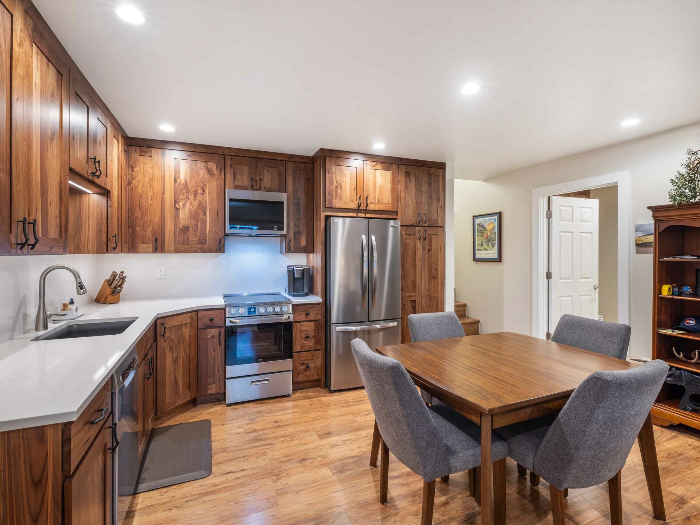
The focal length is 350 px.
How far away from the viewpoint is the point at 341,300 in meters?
3.40

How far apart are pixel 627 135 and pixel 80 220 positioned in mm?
4421

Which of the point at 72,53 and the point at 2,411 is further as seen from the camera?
the point at 72,53

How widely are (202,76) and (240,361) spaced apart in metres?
2.28

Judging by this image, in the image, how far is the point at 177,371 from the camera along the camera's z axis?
2807 mm

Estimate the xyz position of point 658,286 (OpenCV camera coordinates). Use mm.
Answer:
(2466, 189, 2840)

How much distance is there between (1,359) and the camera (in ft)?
4.69

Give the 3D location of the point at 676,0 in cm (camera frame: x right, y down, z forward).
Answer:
(137, -111, 150)

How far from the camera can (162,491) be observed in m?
1.95

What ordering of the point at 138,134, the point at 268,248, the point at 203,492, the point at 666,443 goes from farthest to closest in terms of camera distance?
the point at 268,248
the point at 138,134
the point at 666,443
the point at 203,492

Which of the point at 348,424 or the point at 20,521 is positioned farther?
the point at 348,424

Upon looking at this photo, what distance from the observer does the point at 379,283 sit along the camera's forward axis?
3544mm

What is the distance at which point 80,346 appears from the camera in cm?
164

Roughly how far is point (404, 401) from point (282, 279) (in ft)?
8.74

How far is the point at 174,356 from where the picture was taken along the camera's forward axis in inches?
109

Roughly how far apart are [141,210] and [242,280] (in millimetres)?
1169

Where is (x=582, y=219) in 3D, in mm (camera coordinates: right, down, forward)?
(2793, -524, 4257)

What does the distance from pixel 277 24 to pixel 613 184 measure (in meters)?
3.43

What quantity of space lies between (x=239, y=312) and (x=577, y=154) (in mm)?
3820

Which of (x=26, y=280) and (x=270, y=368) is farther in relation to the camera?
(x=270, y=368)

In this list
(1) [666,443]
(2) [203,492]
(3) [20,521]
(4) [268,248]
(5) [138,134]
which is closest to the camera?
(3) [20,521]

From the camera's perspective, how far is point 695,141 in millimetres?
2875

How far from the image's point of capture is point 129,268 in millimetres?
3280
